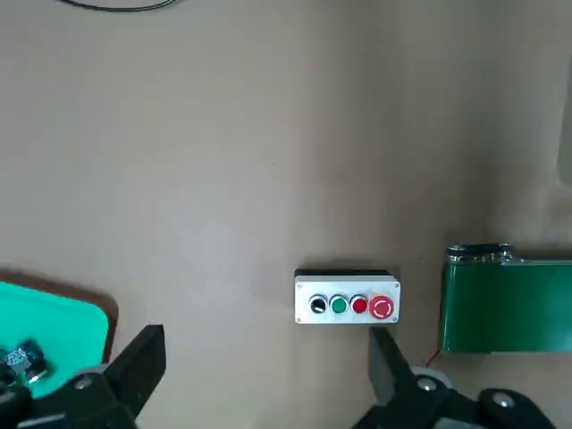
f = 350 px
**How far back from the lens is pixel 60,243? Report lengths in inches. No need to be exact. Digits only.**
24

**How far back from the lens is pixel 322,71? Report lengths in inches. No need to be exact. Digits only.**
22

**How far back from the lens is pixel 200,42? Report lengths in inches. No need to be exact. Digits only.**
22

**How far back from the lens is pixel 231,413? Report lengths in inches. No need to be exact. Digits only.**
26

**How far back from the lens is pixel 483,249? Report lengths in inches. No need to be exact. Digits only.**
23

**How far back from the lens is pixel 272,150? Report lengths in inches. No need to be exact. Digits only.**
23

